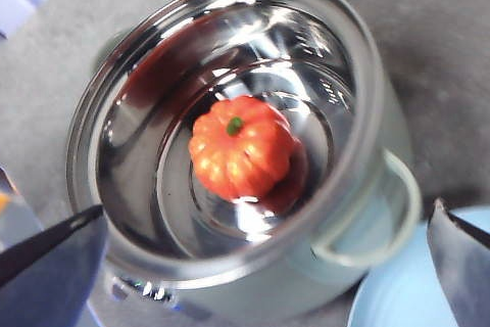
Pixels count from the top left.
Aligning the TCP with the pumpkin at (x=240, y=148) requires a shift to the left.
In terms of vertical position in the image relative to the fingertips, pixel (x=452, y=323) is further down.
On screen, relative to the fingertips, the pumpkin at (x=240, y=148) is higher.
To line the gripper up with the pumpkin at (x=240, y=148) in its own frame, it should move 0.8 inches left and 2.4 inches down.
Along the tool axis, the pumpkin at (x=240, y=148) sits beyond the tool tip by 7.4 inches.
